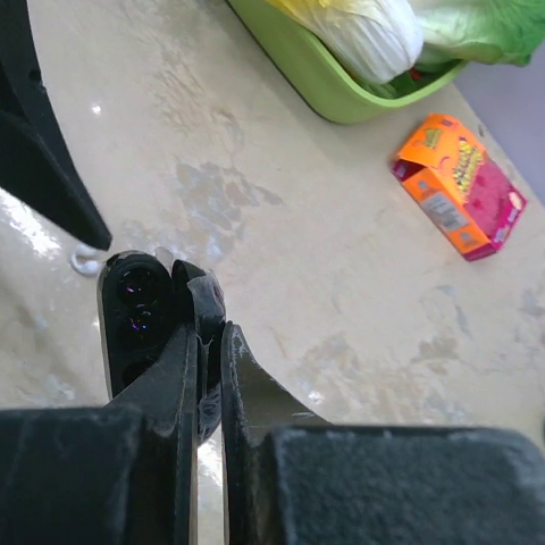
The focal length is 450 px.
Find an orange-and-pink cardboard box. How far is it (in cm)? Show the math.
Location: (444, 167)
Edge pixels: (415, 133), (505, 239)
Size in pixels = sqrt((505 - 415)^2 + (239 - 133)^2) = 139 px
Real size: about 16.5 cm
Depth = focal length * real size / size in pixels = 450 * 16.5 / 139 = 53.4 cm
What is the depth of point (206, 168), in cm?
44.9
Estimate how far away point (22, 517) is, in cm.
2.9
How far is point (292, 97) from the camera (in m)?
0.511
